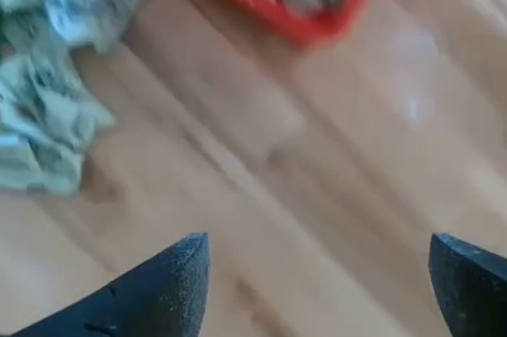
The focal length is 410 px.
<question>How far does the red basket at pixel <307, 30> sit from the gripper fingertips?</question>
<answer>Roughly 10.9 cm</answer>
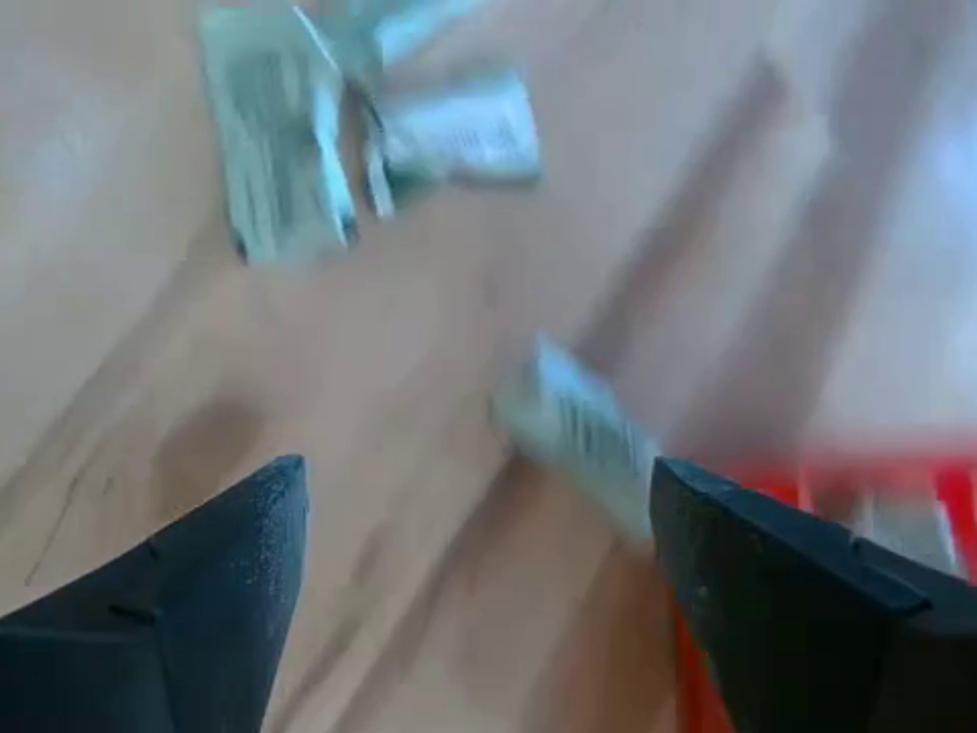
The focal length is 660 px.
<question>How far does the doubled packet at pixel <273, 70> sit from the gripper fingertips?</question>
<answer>Roughly 11.7 cm</answer>
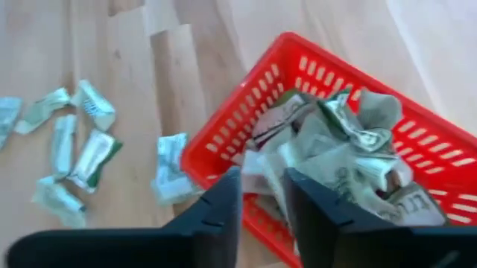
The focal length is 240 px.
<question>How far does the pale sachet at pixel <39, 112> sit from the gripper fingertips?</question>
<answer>Roughly 25.6 cm</answer>
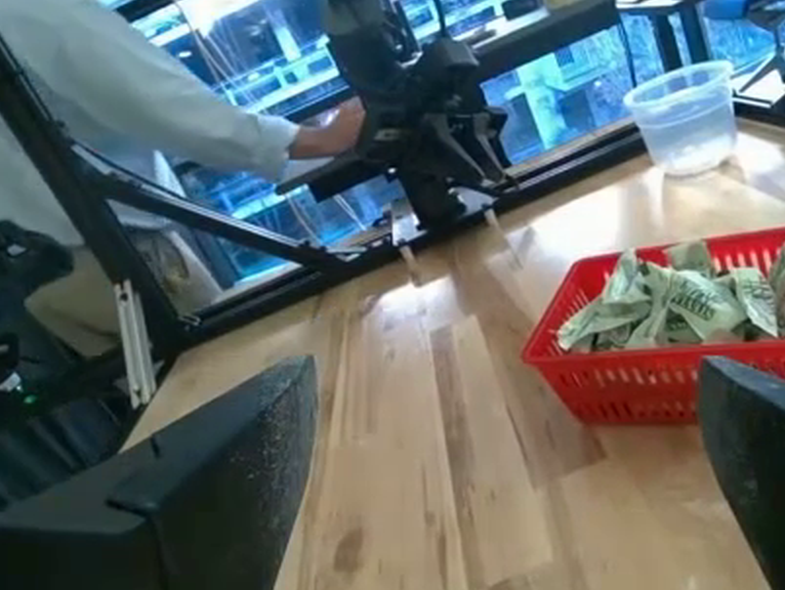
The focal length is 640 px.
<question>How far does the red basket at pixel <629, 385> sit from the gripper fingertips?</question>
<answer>Roughly 24.5 cm</answer>
